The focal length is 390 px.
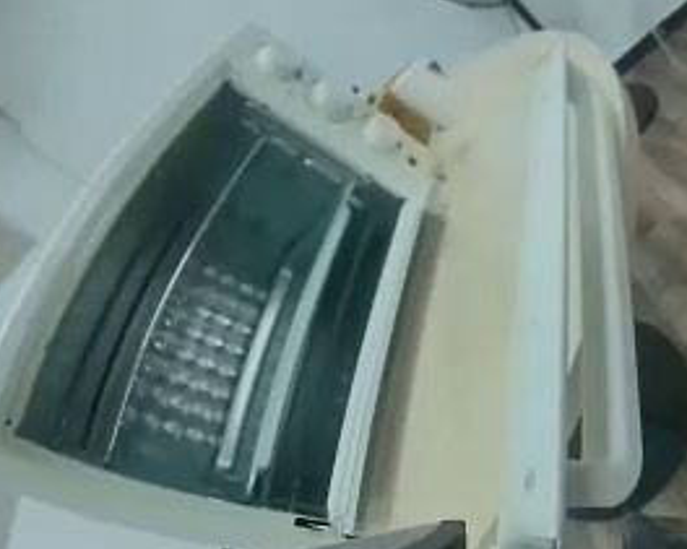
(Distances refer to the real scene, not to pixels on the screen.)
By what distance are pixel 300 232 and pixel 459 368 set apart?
0.30 m

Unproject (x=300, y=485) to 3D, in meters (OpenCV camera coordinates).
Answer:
(-0.042, 0.158, 0.296)

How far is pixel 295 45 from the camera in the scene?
5.205 feet

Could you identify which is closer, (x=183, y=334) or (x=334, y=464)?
(x=334, y=464)

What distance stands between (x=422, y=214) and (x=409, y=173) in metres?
0.05

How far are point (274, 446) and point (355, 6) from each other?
1.65 meters

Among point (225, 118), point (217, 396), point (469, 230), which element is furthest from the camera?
point (217, 396)

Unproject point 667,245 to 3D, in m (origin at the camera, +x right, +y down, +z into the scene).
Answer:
(0.877, -0.110, 0.845)

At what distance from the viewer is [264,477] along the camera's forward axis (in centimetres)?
27.3

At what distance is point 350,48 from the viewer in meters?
1.56

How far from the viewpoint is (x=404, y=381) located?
0.34 meters

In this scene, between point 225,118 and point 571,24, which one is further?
point 571,24

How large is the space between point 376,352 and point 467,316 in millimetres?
85

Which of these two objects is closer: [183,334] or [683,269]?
[183,334]

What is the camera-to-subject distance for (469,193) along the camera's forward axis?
1.297 ft

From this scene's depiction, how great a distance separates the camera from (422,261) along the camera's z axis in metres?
0.41

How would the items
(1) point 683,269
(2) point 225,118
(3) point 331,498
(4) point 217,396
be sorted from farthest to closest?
(1) point 683,269
(4) point 217,396
(2) point 225,118
(3) point 331,498

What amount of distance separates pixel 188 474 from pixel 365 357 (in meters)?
0.27

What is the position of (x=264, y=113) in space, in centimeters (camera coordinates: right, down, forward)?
(-8.1, -15.0, 39.4)

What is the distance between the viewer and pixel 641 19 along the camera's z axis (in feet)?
4.09

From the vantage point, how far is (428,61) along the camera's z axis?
1.738ft

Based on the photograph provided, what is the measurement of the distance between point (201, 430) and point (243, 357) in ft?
0.33

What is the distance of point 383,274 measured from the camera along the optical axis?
15.07 inches
